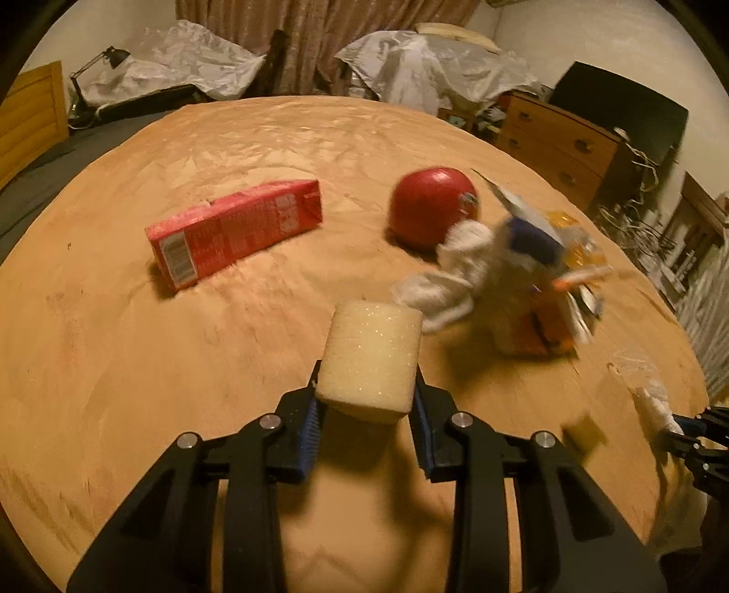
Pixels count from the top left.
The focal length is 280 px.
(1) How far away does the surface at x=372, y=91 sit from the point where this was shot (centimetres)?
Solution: 149.2 cm
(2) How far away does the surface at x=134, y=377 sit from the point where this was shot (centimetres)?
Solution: 10.6 cm
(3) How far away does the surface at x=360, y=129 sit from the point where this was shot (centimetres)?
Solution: 53.8 cm
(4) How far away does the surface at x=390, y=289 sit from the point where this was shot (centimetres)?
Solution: 18.2 cm
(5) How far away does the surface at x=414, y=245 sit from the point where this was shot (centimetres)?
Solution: 21.1 cm
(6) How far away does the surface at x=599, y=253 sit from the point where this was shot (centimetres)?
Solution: 22.5 cm
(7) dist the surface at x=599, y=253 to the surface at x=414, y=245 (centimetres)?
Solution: 21.9 cm
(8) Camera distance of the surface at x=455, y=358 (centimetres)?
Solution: 15.7 cm
